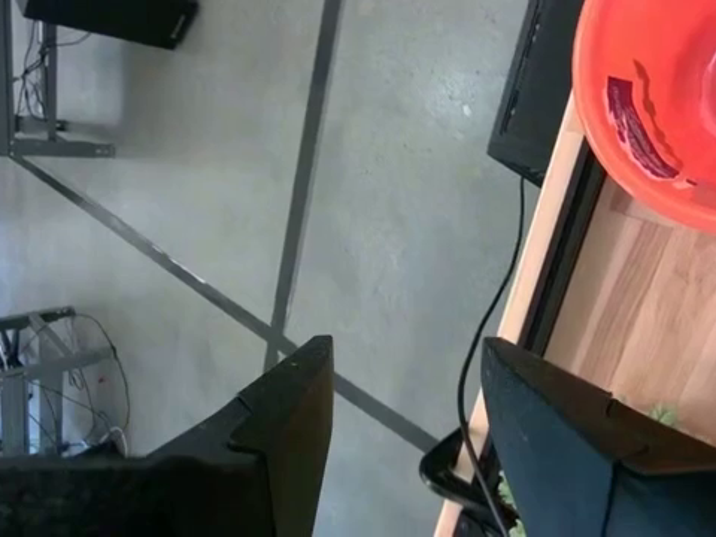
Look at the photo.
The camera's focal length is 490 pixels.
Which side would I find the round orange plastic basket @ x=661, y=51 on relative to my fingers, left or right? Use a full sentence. Relative to my fingers, the round orange plastic basket @ x=661, y=51 is on my right.
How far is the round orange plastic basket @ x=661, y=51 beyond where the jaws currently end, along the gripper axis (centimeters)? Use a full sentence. The axial distance from the jaws to the round orange plastic basket @ x=661, y=51 is 20.9 centimeters.
